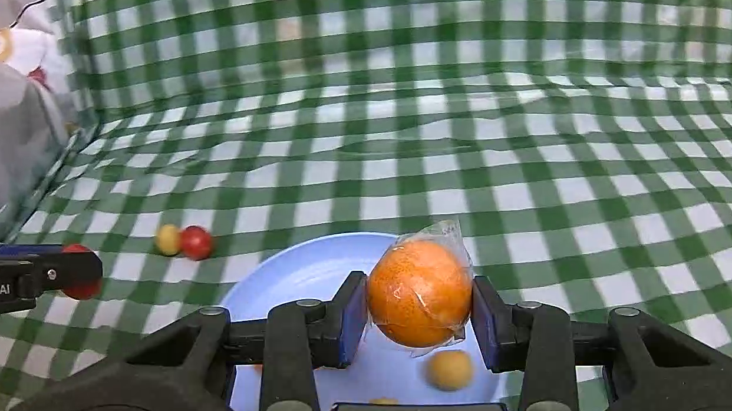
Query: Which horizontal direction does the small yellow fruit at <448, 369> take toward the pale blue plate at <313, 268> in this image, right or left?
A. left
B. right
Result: A.
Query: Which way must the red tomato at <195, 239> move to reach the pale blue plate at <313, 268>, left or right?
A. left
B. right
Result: B.
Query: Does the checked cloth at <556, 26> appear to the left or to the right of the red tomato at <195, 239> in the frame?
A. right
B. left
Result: A.
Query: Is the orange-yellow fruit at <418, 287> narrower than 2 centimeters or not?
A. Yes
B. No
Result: B.
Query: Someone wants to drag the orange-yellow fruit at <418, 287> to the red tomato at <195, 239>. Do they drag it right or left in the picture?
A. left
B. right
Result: A.
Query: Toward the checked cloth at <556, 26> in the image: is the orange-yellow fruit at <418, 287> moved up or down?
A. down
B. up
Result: B.
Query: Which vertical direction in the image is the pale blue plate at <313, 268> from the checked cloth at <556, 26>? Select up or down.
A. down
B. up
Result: A.
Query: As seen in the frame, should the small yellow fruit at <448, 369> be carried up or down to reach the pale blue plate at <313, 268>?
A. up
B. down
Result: A.
